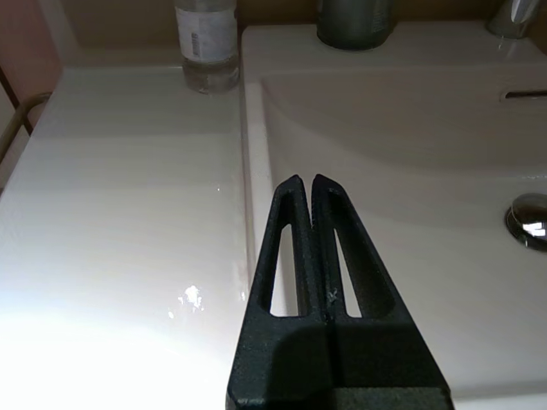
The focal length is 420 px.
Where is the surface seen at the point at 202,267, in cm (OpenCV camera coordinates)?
(-5.6, 4.9, 32.5)

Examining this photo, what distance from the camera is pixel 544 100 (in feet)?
1.483

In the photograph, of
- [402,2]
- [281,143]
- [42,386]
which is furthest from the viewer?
[402,2]

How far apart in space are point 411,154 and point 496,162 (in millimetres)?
100

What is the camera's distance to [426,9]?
493 millimetres

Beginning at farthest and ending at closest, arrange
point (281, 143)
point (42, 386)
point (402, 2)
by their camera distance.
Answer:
point (402, 2) → point (281, 143) → point (42, 386)

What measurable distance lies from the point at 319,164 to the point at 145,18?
0.267 meters

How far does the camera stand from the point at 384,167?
0.477m

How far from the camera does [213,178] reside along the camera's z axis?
15.53 inches

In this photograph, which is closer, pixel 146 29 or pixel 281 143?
pixel 281 143

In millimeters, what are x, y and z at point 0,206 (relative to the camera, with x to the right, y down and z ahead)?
(-242, 2, 364)

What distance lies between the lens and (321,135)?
1.502 feet

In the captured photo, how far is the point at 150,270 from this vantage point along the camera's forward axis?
0.323 metres

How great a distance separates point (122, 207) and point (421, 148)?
0.326 m

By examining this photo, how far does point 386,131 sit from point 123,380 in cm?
35.5

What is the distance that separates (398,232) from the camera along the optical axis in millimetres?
427

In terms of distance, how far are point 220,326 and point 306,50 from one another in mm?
308

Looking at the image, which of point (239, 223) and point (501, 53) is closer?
point (239, 223)

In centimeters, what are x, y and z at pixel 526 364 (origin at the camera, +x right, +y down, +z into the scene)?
(20.4, 12.9, 33.3)

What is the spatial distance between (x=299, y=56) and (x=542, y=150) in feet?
0.972

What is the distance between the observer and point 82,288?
31.1cm

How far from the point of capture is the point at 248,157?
33.3 centimetres

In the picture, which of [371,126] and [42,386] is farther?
[371,126]
